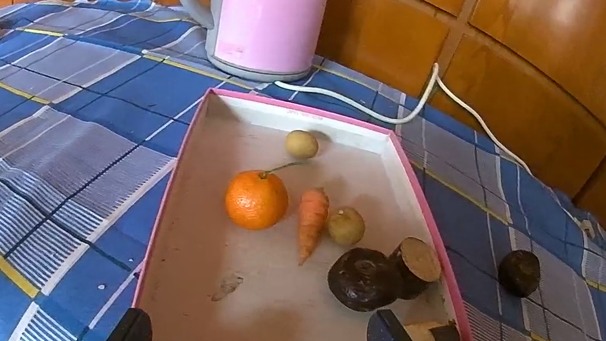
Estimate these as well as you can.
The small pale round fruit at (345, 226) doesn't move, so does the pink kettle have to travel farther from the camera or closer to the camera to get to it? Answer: closer
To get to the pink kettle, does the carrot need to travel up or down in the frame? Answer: up
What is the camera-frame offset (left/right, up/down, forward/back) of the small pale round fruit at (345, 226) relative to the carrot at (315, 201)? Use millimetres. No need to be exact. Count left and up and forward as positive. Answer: [-19, -17, -9]
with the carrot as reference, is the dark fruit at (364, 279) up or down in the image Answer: down
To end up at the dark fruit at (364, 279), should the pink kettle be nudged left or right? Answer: right
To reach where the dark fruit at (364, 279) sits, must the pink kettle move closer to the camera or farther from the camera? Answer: closer
